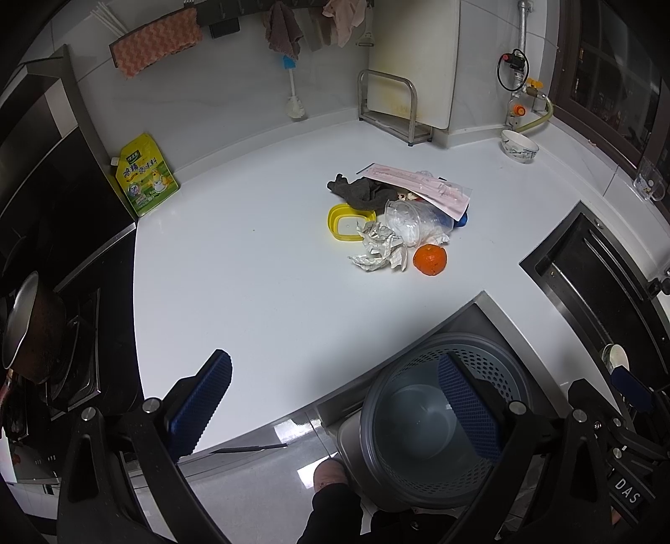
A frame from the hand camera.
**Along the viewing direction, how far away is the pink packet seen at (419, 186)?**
14.0 inches.

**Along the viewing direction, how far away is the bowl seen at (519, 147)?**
18.3 inches.

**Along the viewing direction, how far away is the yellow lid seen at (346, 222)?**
15.6 inches.

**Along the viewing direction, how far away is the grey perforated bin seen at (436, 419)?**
19.7 inches.

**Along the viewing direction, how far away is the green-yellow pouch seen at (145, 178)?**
17.4 inches.

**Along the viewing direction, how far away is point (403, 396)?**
20.9 inches.

